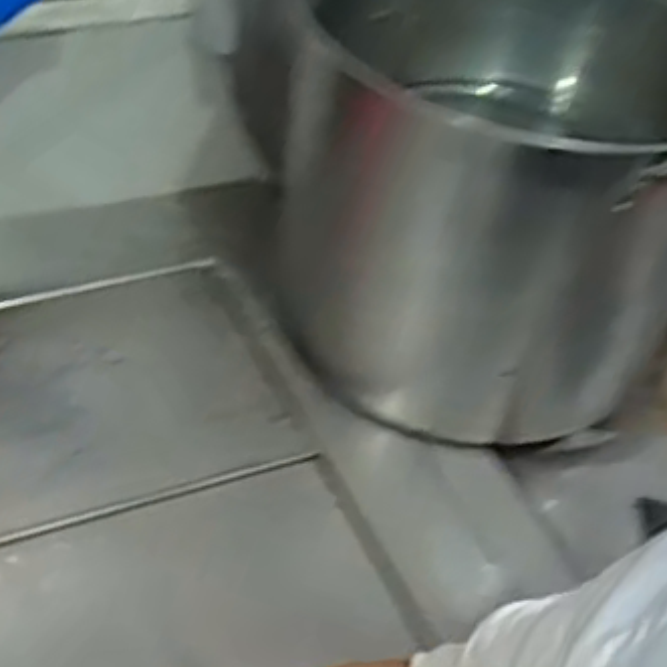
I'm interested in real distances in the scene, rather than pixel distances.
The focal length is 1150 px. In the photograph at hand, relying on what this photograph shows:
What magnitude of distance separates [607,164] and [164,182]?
428mm

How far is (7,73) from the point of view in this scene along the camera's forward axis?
0.857 metres

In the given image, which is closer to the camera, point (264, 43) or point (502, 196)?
point (502, 196)

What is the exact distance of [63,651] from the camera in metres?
0.667

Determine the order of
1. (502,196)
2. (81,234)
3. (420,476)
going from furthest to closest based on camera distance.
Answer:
(81,234) > (420,476) > (502,196)

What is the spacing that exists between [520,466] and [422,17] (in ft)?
1.127

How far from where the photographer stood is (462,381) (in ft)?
2.570

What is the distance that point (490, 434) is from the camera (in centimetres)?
80.7

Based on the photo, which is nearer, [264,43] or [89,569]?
[89,569]

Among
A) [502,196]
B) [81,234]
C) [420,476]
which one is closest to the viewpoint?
[502,196]

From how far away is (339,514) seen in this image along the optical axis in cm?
74.9

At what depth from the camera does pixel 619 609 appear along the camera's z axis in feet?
0.917

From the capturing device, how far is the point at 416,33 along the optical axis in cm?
91.2

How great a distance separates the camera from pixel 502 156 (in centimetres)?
64.6

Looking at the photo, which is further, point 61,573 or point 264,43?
point 264,43

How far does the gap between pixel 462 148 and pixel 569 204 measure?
0.073 m

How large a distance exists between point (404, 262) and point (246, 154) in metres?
0.269

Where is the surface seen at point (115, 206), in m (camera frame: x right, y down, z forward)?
(-0.179, -0.103, 0.953)

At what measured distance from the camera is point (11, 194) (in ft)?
3.078

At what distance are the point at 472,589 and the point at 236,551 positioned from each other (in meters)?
0.154

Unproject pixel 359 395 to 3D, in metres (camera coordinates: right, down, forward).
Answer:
(0.018, 0.045, 0.822)

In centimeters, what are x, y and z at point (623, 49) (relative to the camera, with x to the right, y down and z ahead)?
(19.1, -18.6, 79.8)

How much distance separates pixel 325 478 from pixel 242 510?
0.213 ft
